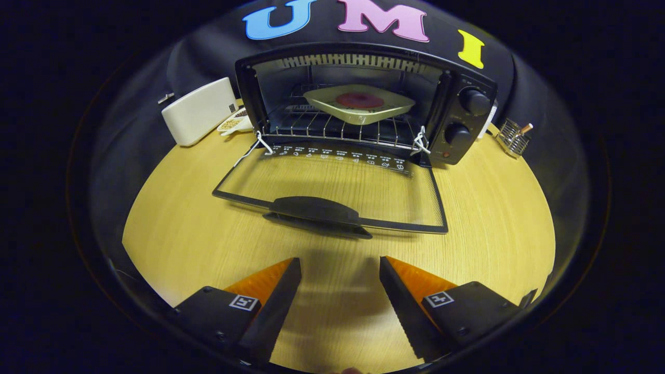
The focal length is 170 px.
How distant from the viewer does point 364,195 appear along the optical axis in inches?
8.57

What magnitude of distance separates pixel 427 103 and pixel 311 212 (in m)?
0.214

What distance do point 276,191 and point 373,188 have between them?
0.134 metres

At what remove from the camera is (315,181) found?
0.235 metres

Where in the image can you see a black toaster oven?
(363, 104)

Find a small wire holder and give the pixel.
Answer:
(511,137)

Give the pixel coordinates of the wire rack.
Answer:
(311, 127)

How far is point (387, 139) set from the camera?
0.226m

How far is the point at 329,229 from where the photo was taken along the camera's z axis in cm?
17.3

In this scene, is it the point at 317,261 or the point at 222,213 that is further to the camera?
the point at 222,213

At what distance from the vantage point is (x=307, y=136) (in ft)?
0.802

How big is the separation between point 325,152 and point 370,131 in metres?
0.083

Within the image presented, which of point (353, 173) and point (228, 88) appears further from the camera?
point (228, 88)

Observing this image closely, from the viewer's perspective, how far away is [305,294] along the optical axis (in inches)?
5.71

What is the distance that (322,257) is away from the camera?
0.562ft

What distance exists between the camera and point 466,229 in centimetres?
18.1

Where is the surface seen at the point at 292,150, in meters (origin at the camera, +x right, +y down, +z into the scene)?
(-0.075, -0.084, 0.271)

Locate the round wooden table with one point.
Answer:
(176, 229)

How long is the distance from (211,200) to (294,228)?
0.157 metres

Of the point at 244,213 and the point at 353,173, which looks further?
the point at 353,173

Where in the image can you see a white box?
(200, 110)

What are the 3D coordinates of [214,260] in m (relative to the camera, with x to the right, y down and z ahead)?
(-0.159, 0.099, 0.160)

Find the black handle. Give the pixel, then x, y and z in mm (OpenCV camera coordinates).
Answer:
[317, 211], at (-18, 18, 153)
